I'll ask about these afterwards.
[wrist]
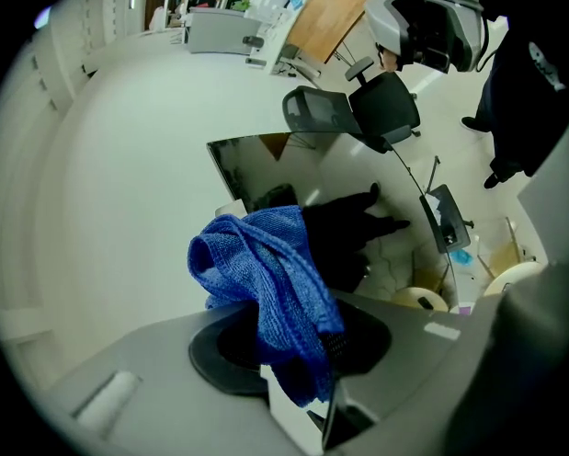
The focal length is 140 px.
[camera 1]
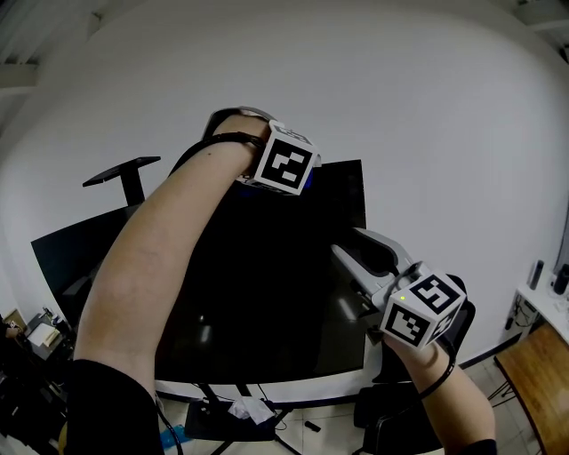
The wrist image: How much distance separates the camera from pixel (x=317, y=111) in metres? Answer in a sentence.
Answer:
The distance between the camera and pixel (x=317, y=111) comes out to 0.753 m.
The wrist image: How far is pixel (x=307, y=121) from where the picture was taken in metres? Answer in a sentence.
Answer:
Measured from the camera, pixel (x=307, y=121) is 0.735 m away.
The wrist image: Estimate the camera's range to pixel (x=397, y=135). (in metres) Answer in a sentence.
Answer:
Pixel (x=397, y=135) has a depth from the camera of 0.633 m.
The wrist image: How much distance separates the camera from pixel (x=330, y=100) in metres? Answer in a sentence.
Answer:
Relative to the camera, pixel (x=330, y=100) sits at a depth of 0.785 m.
